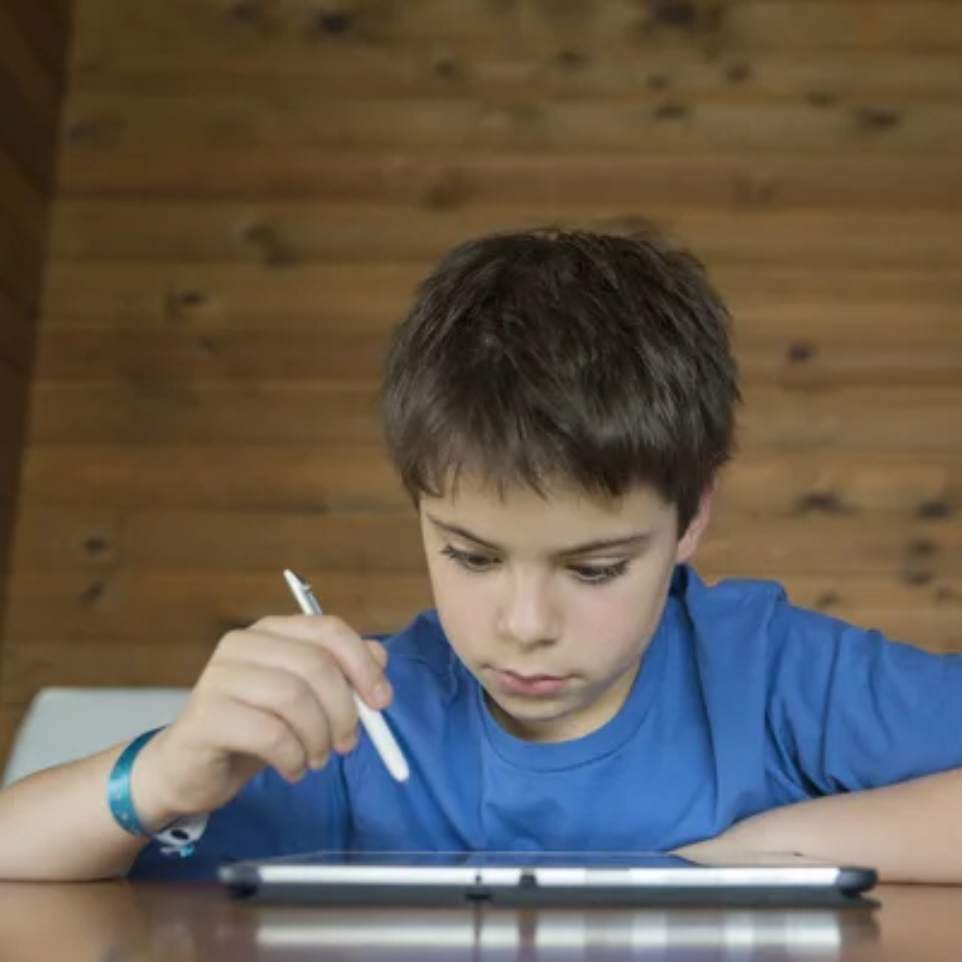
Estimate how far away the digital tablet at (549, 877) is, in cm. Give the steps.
Opposite edges: (218, 881), (877, 881)
True size ≈ 28.1 cm
Size in pixels = 877 − 218 = 659 px
Focal length ≈ 1550 px
Distance = focal length × true size ÷ size in pixels = 1550 × 28.1 ÷ 659 = 66.1 cm
